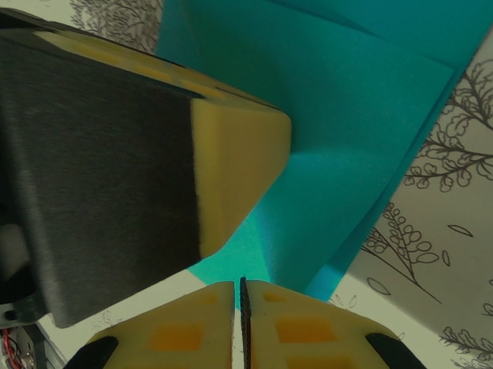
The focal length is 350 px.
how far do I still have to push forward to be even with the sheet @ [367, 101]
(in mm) 13 millimeters
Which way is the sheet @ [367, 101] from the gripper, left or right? right
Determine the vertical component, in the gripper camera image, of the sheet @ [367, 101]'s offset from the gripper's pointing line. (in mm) up: 50 millimeters
